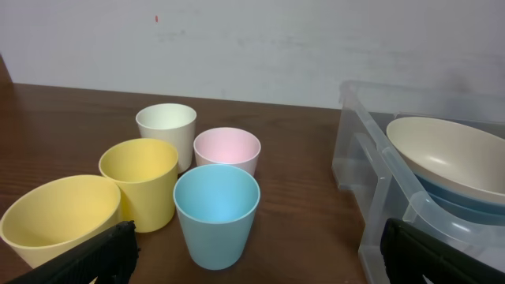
So if the yellow cup at x=137, y=164 were to go to where the pink cup at x=225, y=145 is, what's that move in the camera's left/right, up/down and forward/back? (Unit: cm) Answer: right: 9.7 cm; up: 2.2 cm; forward: 3.8 cm
Does the blue cup at x=216, y=190 show up to the right of the hand in the frame? Yes or no? Answer: no
To get the pink cup at x=225, y=145 to the blue cup at x=216, y=190, which way does it have to go in the frame: down or up? Answer: down
